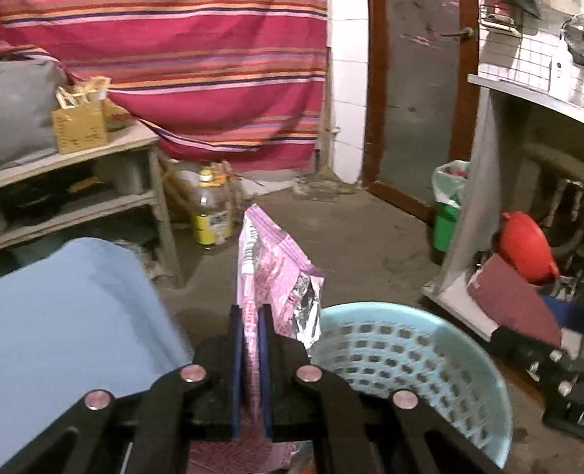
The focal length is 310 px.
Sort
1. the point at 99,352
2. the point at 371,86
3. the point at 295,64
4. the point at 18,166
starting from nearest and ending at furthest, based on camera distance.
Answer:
1. the point at 99,352
2. the point at 18,166
3. the point at 295,64
4. the point at 371,86

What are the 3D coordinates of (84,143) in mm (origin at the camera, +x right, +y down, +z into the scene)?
(-560, -259, 687)

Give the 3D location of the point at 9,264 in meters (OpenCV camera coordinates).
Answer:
(-1.013, 0.109, 0.781)

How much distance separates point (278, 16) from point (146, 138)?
2.991ft

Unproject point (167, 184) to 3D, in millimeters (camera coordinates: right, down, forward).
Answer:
(-483, -208, 1137)

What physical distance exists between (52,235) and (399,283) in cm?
129.9

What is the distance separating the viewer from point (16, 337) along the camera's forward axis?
245 millimetres

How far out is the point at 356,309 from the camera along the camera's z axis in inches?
12.49

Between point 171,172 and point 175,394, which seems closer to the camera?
point 175,394

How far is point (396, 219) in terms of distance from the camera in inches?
60.90

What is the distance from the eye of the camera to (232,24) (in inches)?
42.31

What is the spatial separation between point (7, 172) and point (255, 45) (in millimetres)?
1104

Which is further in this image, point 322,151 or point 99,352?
point 322,151

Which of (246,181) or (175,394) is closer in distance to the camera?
(175,394)

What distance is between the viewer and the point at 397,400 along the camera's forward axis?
65 mm

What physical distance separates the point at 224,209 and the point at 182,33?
0.748 meters

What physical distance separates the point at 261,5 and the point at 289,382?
147.3 cm

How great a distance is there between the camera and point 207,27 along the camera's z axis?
1023 mm

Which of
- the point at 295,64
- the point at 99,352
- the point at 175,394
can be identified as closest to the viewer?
the point at 175,394

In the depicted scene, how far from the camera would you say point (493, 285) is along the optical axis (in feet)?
0.525

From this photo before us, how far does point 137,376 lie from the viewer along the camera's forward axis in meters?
0.244

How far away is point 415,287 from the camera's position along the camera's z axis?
43.84 inches

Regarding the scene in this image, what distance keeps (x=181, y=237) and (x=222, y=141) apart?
1.533 ft
